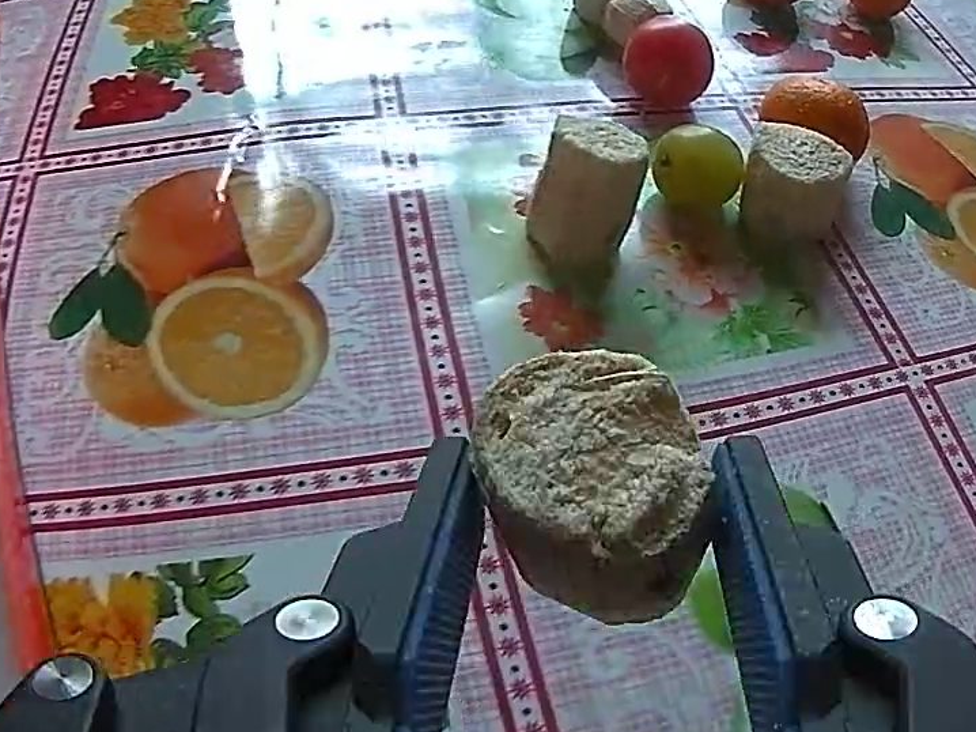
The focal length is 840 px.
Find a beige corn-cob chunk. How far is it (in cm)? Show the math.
Location: (585, 195)
Endpoints: (560, 268), (611, 120)
Size in the image = √((611 - 560)² + (268 - 120)²) = 157 px
Physical size ≈ 4.3 cm
Depth = focal length × physical size / size in the image = 840 × 4.3 / 157 = 23.0 cm
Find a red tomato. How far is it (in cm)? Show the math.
Location: (669, 60)
Endpoints: (637, 28), (701, 93)
Size in the image = √((701 - 637)² + (93 - 28)²) = 91 px
Physical size ≈ 3.1 cm
Depth = focal length × physical size / size in the image = 840 × 3.1 / 91 = 28.6 cm
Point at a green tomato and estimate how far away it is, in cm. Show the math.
Location: (699, 165)
Endpoints: (698, 124), (698, 208)
Size in the image = 208 - 124 = 84 px
Physical size ≈ 2.5 cm
Depth = focal length × physical size / size in the image = 840 × 2.5 / 84 = 25.0 cm
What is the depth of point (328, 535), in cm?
16.7
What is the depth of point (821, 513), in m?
0.188
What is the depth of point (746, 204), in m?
0.247
